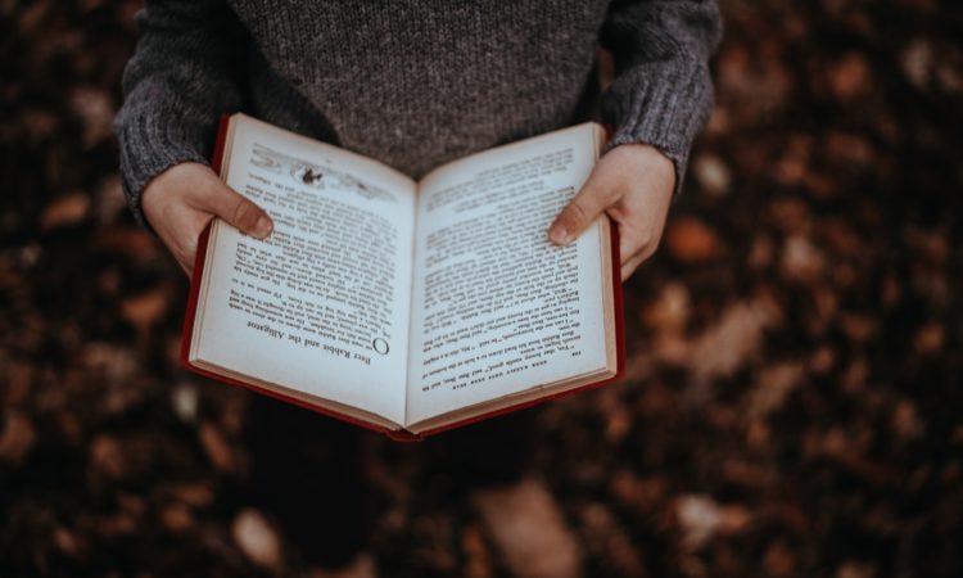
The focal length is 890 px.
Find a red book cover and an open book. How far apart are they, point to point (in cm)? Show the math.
Red book cover: pixel (353, 419), depth ≈ 50.1 cm
Open book: pixel (405, 280), depth ≈ 54.7 cm
Gap in the image plane ≈ 8.2 cm
Depth gap = 54.7 − 50.1 = 4.6 cm
Total distance = √(gap in the image plane² + depth gap²) = √(8.2² + 4.6²) = 9.4 cm
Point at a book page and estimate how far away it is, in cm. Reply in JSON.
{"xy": [312, 272], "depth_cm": 51.0}
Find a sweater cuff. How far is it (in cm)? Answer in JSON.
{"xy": [660, 111], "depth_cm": 53.9}
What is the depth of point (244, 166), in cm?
53.0
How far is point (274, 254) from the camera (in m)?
0.51
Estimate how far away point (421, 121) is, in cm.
55.5
